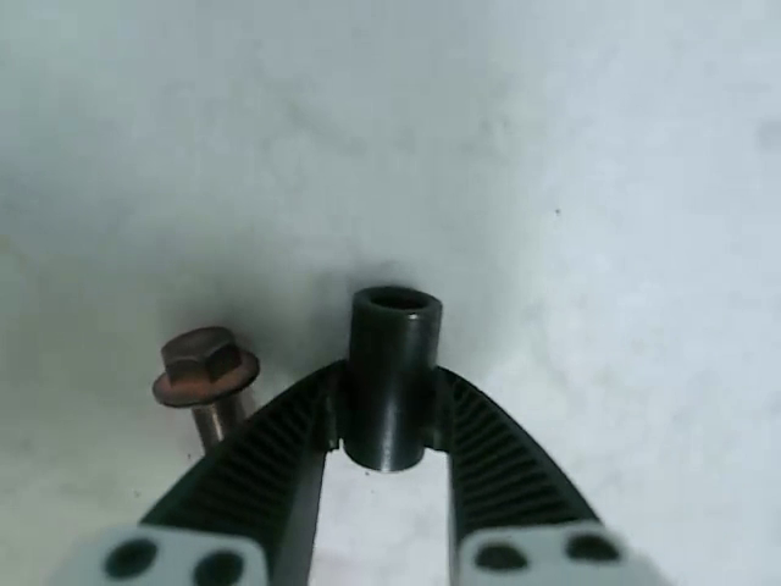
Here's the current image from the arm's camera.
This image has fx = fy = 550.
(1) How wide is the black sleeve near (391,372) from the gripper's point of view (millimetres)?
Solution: ~17mm
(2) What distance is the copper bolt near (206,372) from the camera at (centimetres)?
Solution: ~11.6cm
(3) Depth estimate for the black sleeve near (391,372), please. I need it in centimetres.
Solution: ~11.3cm
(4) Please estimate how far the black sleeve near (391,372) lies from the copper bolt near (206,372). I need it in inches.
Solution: ~1.5in
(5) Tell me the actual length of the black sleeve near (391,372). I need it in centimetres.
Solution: ~4.0cm
